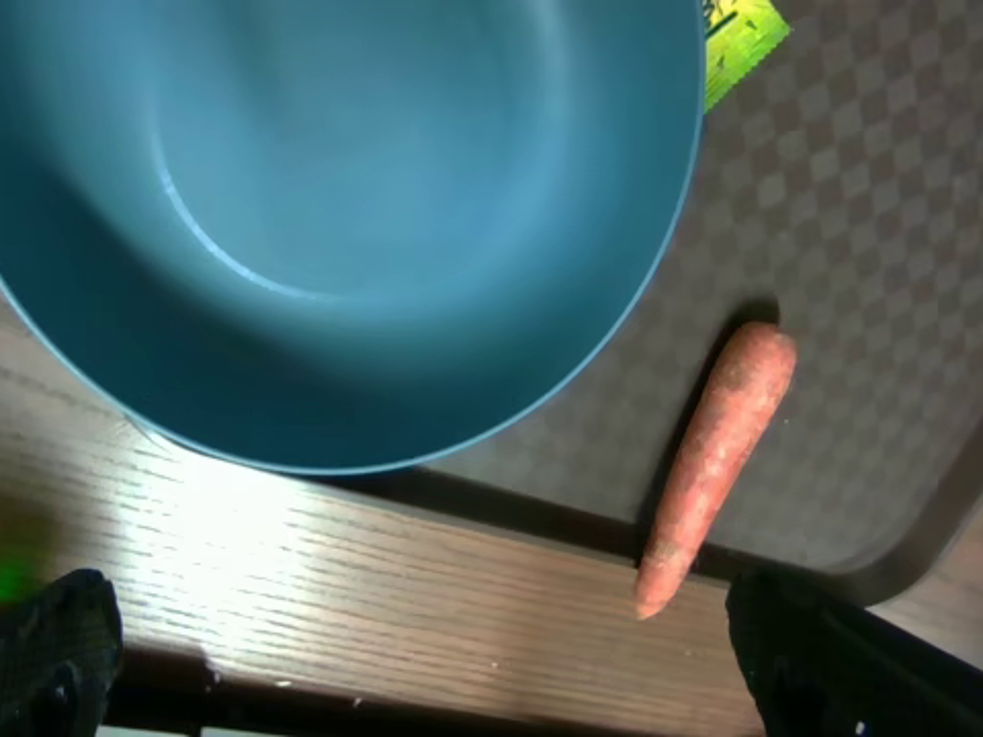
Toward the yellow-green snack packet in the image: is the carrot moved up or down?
Up.
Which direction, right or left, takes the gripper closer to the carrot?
Right.
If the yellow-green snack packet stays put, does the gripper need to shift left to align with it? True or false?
False.
